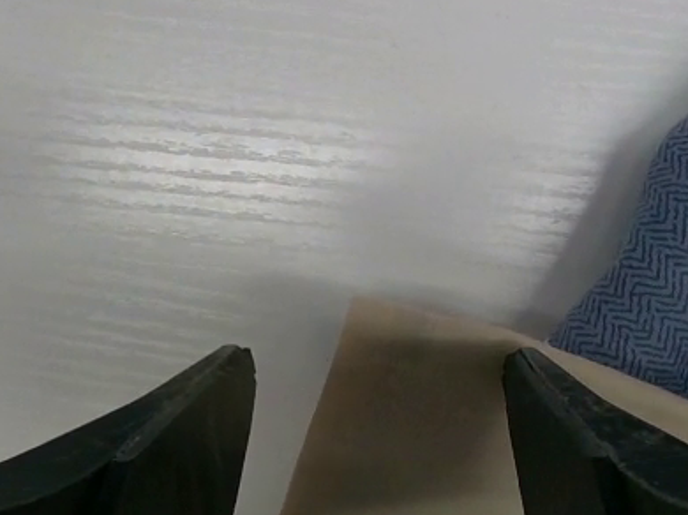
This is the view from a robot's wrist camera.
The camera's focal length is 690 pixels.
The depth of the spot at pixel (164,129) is 6.7 in.
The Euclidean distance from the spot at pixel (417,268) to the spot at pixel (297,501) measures 2.5 in.
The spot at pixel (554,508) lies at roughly 3.7 in from the camera.
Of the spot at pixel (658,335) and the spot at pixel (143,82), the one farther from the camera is the spot at pixel (143,82).
